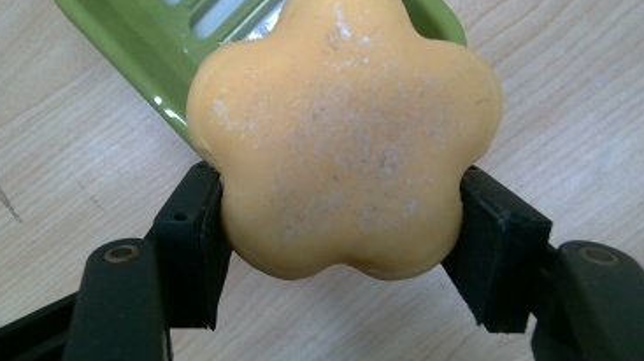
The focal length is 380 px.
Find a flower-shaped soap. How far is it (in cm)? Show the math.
Pixel: (346, 109)
Opposite edges: (246, 260), (420, 35)
Size in pixels = sqrt((420 - 246)**2 + (260 - 35)**2) = 284 px
Actual size ~ 5.8 cm
Distance from the camera = focal length * actual size / size in pixels = 380 * 5.8 / 284 = 7.8 cm
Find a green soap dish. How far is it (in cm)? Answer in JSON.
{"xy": [157, 16], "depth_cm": 14.9}
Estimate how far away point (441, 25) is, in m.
0.12
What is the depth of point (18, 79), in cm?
16.6
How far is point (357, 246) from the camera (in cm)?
7.8
